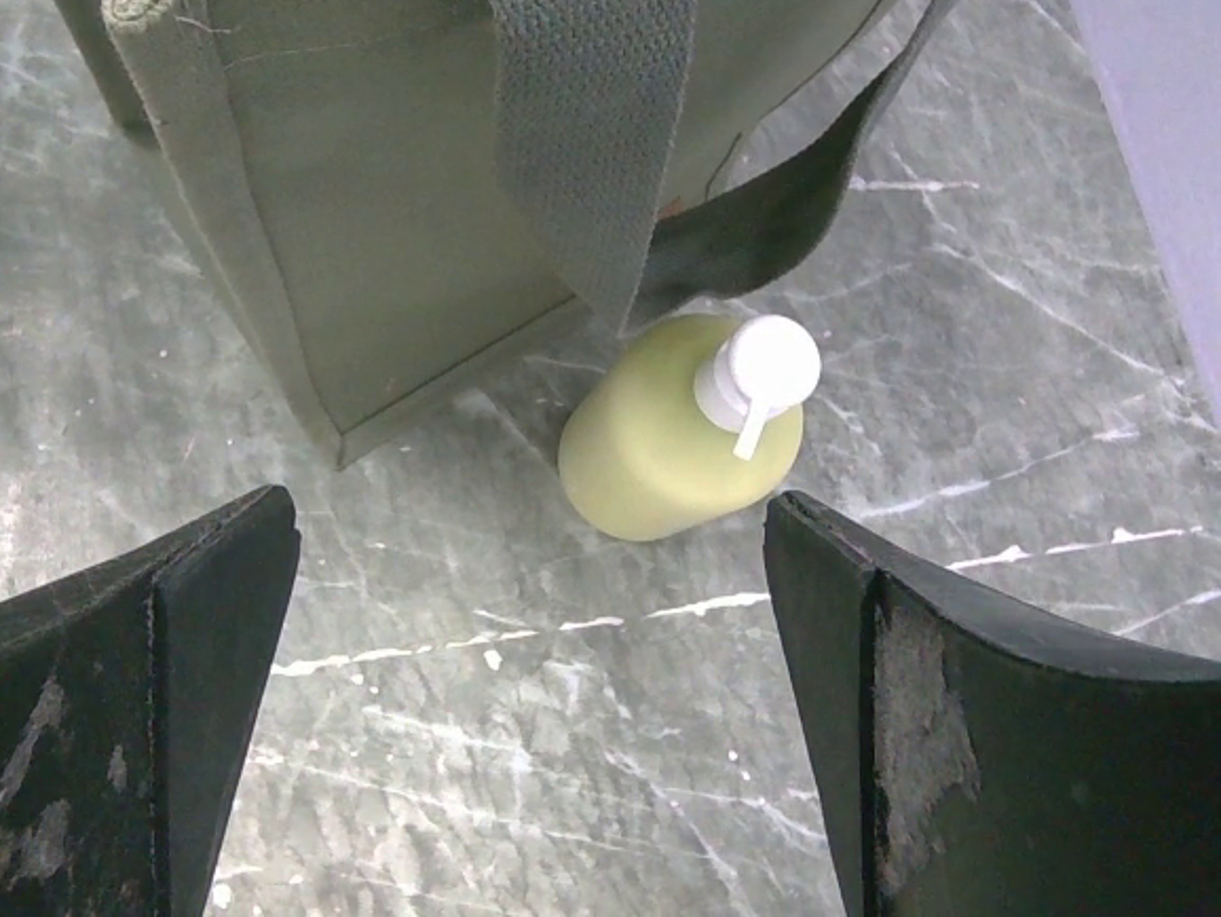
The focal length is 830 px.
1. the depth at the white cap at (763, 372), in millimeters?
about 256 millimeters
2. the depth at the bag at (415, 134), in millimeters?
about 185 millimeters
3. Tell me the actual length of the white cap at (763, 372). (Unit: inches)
about 1.6 inches
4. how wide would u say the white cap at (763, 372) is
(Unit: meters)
about 0.028 meters
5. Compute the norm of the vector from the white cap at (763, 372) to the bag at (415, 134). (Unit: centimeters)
about 12.9 centimeters
